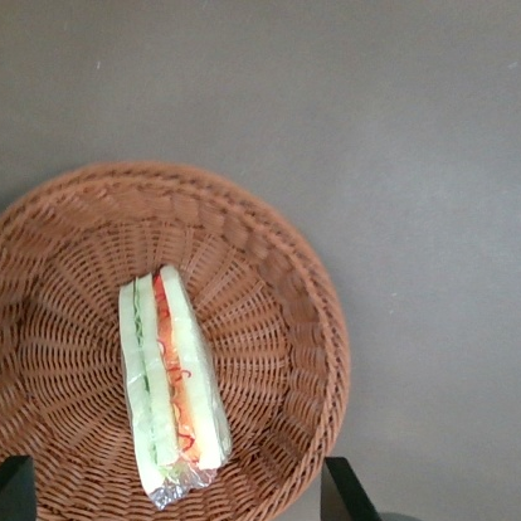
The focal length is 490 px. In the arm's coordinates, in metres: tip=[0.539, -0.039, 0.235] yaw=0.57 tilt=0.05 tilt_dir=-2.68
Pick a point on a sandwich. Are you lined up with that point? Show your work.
Sandwich: pixel (171, 385)
Where the gripper would land: (214, 332)
Error right in the image ~ -0.023 m
Error up in the image ~ -0.017 m
Image right, in the arm's axes = (cos(yaw), sin(yaw)) = (cos(0.57), sin(0.57)) = (0.842, 0.540)
Image up, in the arm's axes = (-sin(yaw), cos(yaw)) = (-0.540, 0.842)
Move = error right * image right + error up * image up = -0.023 * (0.842, 0.540) + (-0.017) * (-0.540, 0.842) = (-0.010, -0.027) m
New position = tip + move = (0.539, -0.039) + (-0.010, -0.027) = (0.529, -0.066) m
Distance to move = sqrt((-0.010)**2 + (-0.027)**2) = 0.029 m
Lined up (within 0.02 m)? 0.029 >= 0.02, so no
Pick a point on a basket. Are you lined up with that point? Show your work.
Basket: pixel (1, 378)
Where the gripper would land: (214, 332)
Error right in the image ~ -0.169 m
Error up in the image ~ -0.036 m
Image right, in the arm's axes = (cos(yaw), sin(yaw)) = (cos(0.57), sin(0.57)) = (0.842, 0.540)
Image up, in the arm's axes = (-sin(yaw), cos(yaw)) = (-0.540, 0.842)
Move = error right * image right + error up * image up = -0.169 * (0.842, 0.540) + (-0.036) * (-0.540, 0.842) = (-0.123, -0.122) m
New position = tip + move = (0.539, -0.039) + (-0.123, -0.122) = (0.416, -0.161) m
Distance to move = sqrt((-0.123)**2 + (-0.122)**2) = 0.173 m
Lined up (within 0.02 m)? 0.173 >= 0.02, so no
